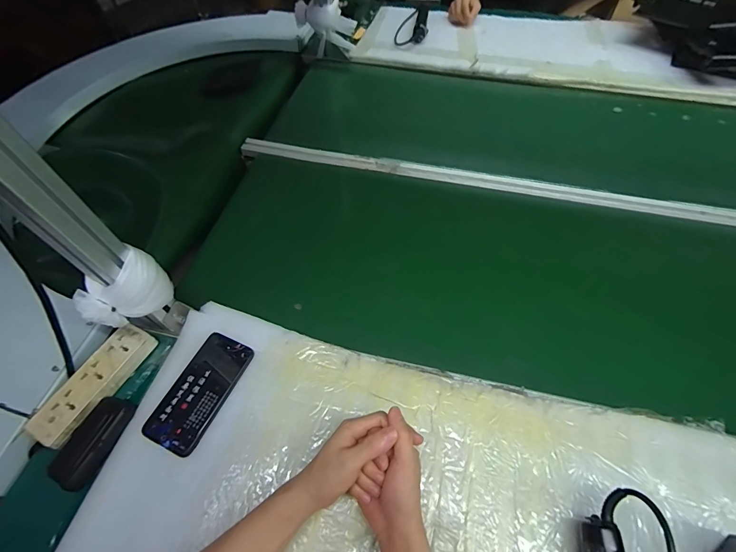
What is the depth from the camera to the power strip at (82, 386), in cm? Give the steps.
Edges: (144, 331), (35, 441)
Actual size across the view ≈ 21.5 cm
Size in pixels = √((144 - 35)² + (441 - 331)²) = 155 px
Focal length ≈ 350 px
Distance = focal length · actual size / size in pixels = 350 · 21.5 / 155 = 48.5 cm
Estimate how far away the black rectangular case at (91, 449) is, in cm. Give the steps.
Edges: (122, 399), (60, 487)
Actual size across the view ≈ 13.9 cm
Size in pixels = √((122 - 60)² + (487 - 399)²) = 108 px
Distance = focal length · actual size / size in pixels = 350 · 13.9 / 108 = 45.0 cm
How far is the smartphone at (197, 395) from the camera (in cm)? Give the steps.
Edges: (232, 339), (163, 447)
Actual size across the view ≈ 17.7 cm
Size in pixels = √((232 - 163)² + (447 - 339)²) = 128 px
Distance = focal length · actual size / size in pixels = 350 · 17.7 / 128 = 48.4 cm
